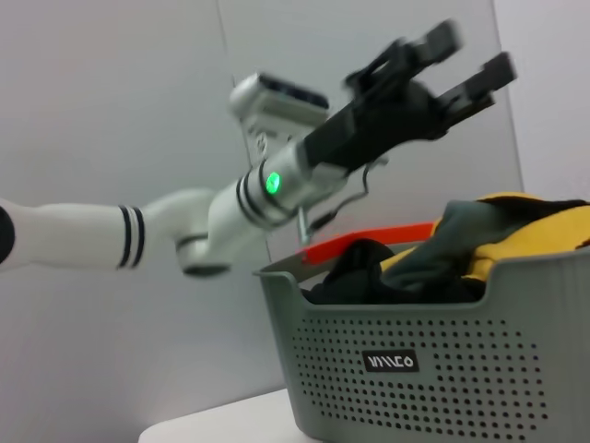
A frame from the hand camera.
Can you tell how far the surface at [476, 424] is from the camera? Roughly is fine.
about 17 inches

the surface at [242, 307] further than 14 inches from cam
yes

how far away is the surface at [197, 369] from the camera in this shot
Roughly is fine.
about 28 inches

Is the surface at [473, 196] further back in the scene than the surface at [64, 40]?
yes

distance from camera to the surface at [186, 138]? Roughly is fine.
about 27 inches

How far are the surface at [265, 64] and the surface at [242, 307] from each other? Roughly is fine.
about 12 inches

